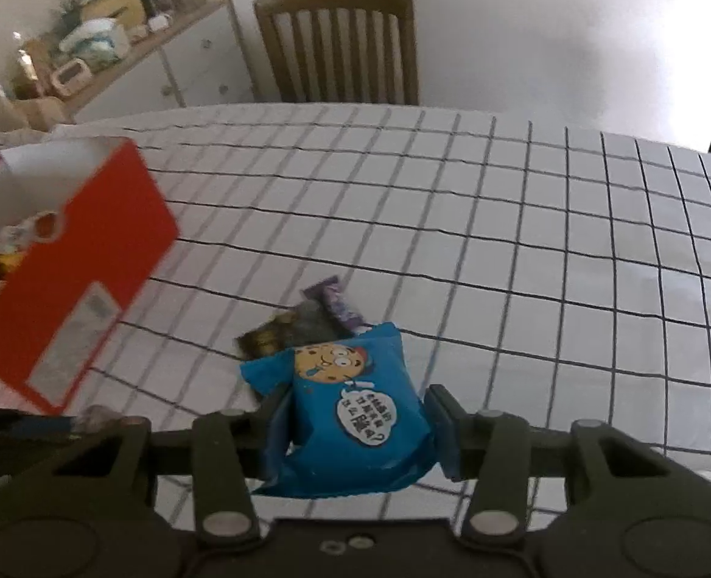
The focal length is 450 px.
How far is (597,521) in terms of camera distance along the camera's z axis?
5.2 centimetres

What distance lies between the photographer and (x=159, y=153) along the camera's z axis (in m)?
0.50

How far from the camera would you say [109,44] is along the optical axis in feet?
2.39

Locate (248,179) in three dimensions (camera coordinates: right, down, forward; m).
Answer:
(-0.105, -0.106, 0.424)

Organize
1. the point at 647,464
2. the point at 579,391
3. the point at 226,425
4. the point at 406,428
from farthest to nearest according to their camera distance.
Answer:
1. the point at 579,391
2. the point at 406,428
3. the point at 226,425
4. the point at 647,464

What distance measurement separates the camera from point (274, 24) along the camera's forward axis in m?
1.00

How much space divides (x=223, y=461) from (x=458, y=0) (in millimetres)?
1068

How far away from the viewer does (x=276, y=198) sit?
0.40 m

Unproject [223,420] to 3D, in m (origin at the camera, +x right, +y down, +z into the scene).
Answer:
(-0.029, 0.028, 0.092)

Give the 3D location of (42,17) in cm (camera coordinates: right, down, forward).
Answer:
(-76.0, -65.3, 74.7)

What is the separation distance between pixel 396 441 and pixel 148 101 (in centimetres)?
94.8

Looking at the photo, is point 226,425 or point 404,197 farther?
point 404,197

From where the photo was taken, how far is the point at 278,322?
276 millimetres

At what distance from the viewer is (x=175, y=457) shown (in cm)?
8.4

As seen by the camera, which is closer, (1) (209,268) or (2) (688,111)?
(1) (209,268)

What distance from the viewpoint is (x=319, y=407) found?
4.75 inches

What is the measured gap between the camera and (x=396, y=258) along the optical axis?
0.33 m

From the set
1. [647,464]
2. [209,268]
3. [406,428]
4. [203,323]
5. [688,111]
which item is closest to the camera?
[647,464]

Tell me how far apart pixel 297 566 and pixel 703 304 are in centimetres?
32.9

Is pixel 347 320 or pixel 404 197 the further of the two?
pixel 404 197

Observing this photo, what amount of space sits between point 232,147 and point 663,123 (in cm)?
103.6

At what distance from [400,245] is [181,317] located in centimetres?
17.4

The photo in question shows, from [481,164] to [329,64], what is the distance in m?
0.84
